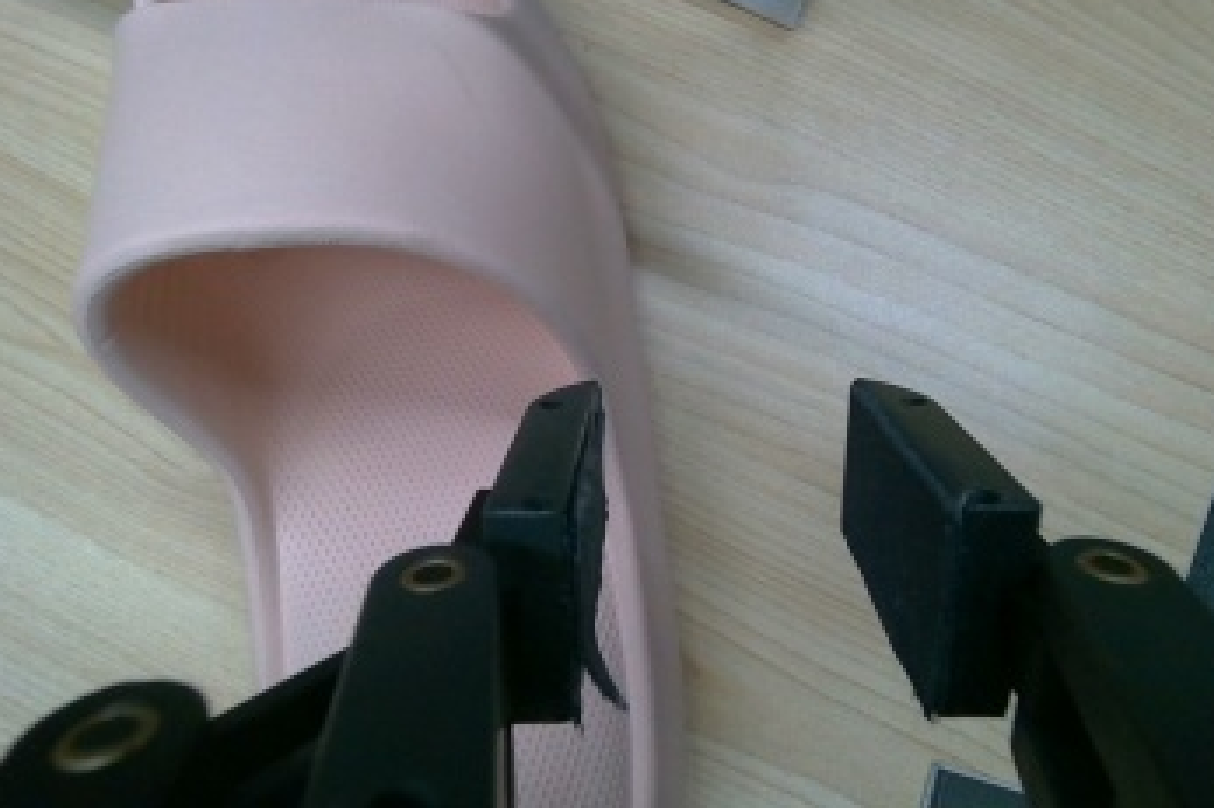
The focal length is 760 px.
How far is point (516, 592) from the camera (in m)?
0.073
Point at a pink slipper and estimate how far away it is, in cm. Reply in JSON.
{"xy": [351, 281], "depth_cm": 18.2}
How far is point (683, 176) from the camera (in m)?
0.208
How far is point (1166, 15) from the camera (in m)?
0.219
